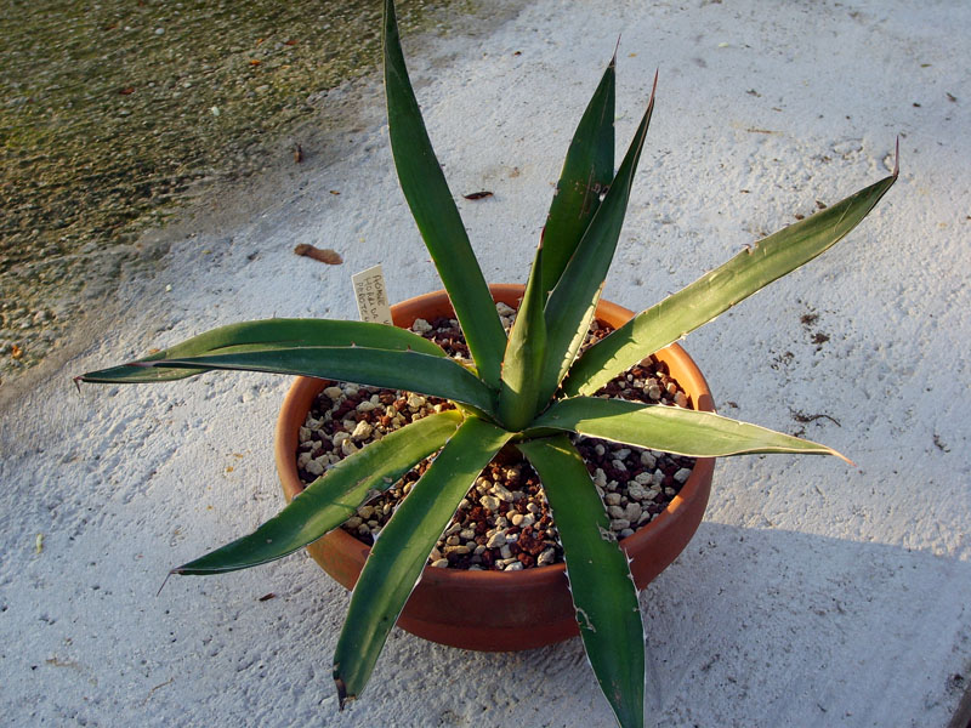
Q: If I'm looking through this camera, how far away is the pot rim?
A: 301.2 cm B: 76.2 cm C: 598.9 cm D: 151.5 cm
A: B
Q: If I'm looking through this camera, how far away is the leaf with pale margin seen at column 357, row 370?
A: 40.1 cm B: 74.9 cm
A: B
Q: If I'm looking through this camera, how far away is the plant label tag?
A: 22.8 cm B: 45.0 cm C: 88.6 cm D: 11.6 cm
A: C
